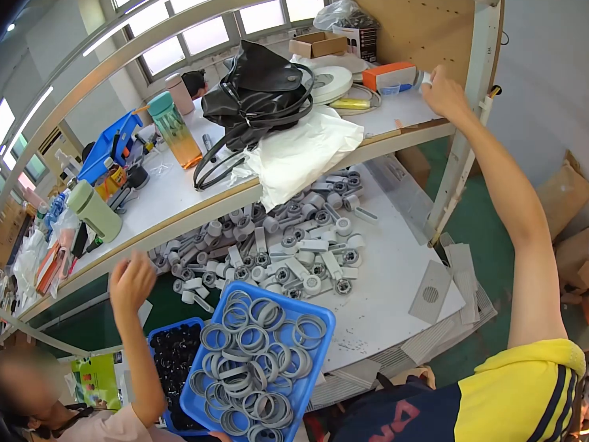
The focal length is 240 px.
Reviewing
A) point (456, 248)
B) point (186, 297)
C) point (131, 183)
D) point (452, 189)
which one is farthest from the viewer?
point (186, 297)

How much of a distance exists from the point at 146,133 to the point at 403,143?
88.6 centimetres

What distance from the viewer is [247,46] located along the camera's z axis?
0.483 metres

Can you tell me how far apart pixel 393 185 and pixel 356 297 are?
522 mm

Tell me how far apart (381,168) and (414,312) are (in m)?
0.682

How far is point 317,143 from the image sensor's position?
448 millimetres

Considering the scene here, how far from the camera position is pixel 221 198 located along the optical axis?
472 mm

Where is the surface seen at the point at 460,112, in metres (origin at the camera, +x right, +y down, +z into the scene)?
(0.269, -0.187, 0.305)

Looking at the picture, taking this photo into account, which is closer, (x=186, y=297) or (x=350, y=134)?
(x=350, y=134)

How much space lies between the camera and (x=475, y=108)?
40.2 centimetres

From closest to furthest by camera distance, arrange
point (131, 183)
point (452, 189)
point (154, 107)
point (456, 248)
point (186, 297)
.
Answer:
point (154, 107)
point (131, 183)
point (452, 189)
point (456, 248)
point (186, 297)

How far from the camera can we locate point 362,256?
2.813ft

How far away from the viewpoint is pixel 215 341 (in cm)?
45.9

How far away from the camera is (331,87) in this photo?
1.731 ft

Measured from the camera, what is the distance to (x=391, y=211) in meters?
0.934

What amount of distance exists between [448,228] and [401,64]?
1.337 meters

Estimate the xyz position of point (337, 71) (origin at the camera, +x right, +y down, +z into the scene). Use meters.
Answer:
(0.105, -0.406, 0.561)

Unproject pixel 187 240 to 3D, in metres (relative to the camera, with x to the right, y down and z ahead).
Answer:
(-0.512, 0.089, 1.072)

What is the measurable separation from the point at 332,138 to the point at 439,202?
1.601ft

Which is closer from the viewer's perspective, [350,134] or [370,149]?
[350,134]

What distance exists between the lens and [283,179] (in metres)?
0.440

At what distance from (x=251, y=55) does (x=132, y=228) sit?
0.503 metres

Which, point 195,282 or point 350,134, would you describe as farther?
point 195,282
